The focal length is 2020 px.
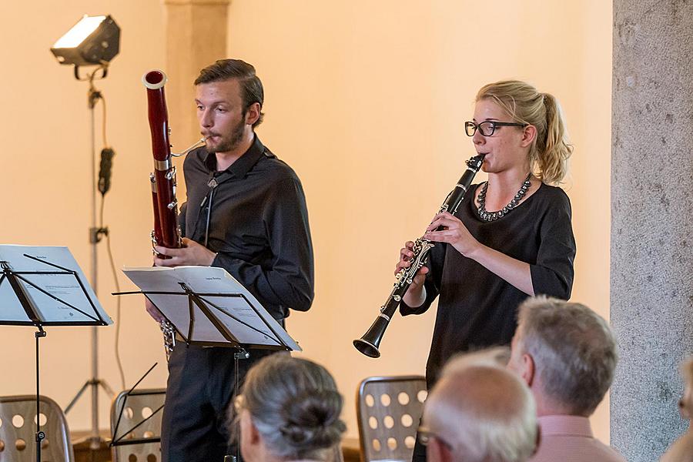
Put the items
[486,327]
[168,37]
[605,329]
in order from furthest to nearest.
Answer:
[168,37] > [486,327] > [605,329]

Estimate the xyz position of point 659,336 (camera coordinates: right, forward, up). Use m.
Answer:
(0.91, 5.84, -0.31)

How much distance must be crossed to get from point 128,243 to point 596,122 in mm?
3823

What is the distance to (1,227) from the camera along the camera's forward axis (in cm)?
1117

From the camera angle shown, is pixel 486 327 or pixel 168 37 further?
pixel 168 37

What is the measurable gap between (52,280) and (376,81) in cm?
504

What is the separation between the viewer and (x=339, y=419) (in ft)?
12.1

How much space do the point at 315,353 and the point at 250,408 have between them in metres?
7.90

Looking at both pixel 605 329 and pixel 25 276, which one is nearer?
pixel 605 329

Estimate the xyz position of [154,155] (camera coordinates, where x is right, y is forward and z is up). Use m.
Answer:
(-0.56, 5.91, 0.22)

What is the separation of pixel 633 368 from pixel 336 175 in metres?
5.47

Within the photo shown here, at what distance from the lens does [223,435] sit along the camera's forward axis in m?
6.28

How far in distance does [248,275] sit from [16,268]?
2.36ft

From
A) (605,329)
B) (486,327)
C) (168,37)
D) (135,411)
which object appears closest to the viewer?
(605,329)

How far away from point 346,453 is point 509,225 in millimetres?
4979

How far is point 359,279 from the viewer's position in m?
11.0

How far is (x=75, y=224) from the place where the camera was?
11.5 meters

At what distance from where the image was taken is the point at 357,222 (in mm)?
11078

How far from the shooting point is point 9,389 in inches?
438

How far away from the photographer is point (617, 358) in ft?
13.5

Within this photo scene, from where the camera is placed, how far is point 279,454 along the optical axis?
11.6 ft

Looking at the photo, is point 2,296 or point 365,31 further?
point 365,31

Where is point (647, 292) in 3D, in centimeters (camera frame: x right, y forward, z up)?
(88, 589, -18)
